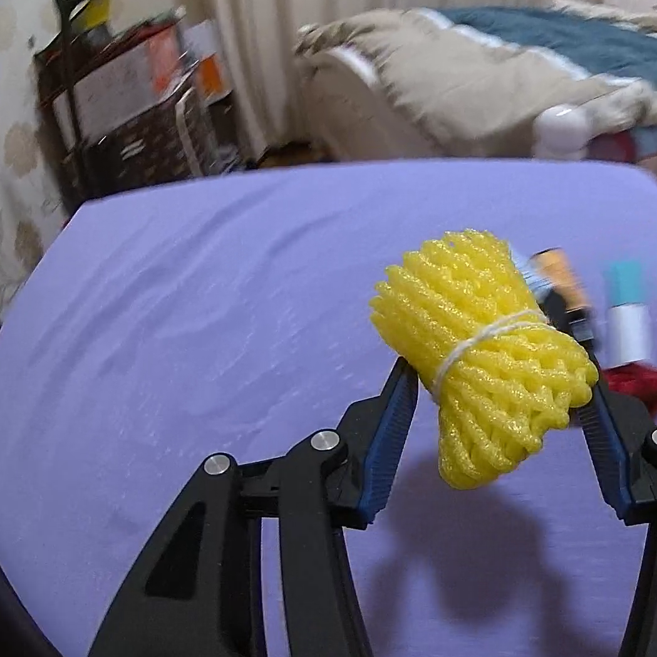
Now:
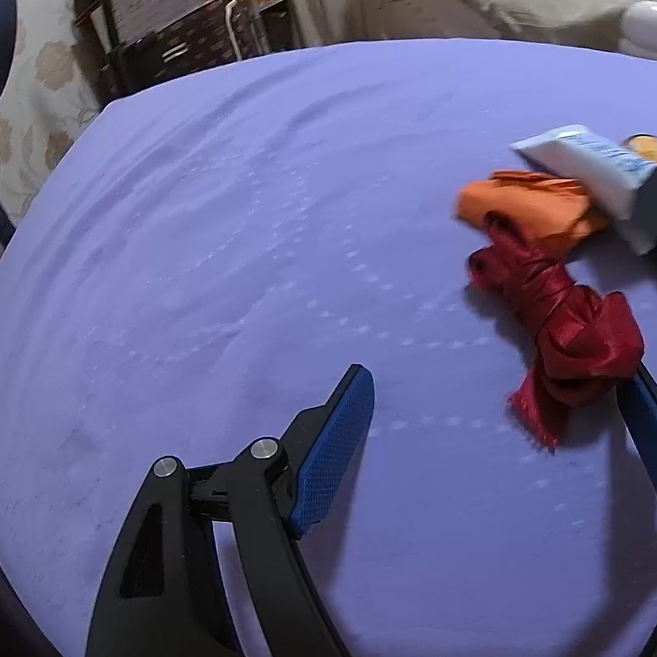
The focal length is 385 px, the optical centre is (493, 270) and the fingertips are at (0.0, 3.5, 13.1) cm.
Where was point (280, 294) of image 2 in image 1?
[289, 400]
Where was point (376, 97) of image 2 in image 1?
[340, 223]
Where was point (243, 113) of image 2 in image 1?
[225, 236]
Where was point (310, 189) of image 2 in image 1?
[297, 314]
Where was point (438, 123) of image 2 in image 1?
[394, 249]
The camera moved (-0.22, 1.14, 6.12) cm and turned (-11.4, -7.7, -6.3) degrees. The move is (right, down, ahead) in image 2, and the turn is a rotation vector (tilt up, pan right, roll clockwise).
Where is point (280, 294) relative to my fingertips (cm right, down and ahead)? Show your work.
Same point in image 1: (289, 400)
Lens distortion: too large to triangulate
Depth ≈ 13.8 cm
Right of the camera ≈ -8.6 cm
Down from the camera ≈ 1.0 cm
From the fingertips = (right, down, depth) - fingertips = (-8.6, 1.0, 13.8) - (0.0, 3.5, 13.1) = (-8.6, -2.5, 0.7) cm
Between the fingers? no
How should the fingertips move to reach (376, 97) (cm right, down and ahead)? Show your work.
Same point in image 1: (340, 223)
Lens distortion: too large to triangulate
Depth ≈ 22.5 cm
Right of the camera ≈ -7.6 cm
Down from the camera ≈ -11.3 cm
From the fingertips = (right, down, depth) - fingertips = (-7.6, -11.3, 22.5) - (0.0, 3.5, 13.1) = (-7.6, -14.8, 9.4) cm
Between the fingers? no
